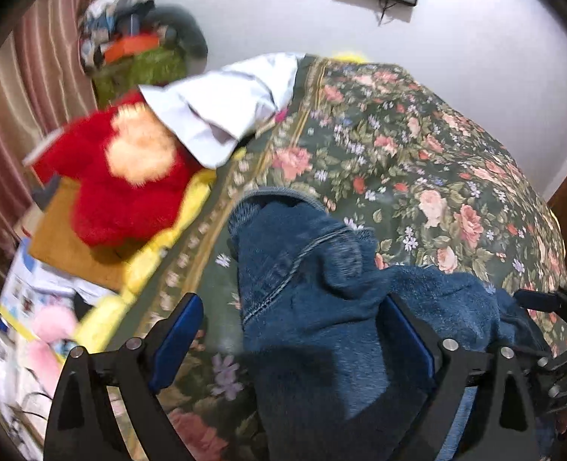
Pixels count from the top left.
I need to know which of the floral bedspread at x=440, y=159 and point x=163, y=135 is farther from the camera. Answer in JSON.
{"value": "floral bedspread at x=440, y=159"}
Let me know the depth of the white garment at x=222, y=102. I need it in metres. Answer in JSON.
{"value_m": 0.336}
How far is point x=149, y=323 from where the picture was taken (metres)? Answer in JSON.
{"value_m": 0.138}
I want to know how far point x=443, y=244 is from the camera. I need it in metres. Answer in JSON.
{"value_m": 0.233}
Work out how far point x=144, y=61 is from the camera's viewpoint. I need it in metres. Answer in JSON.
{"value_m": 0.747}
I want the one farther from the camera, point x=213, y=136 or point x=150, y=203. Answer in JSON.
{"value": "point x=213, y=136"}
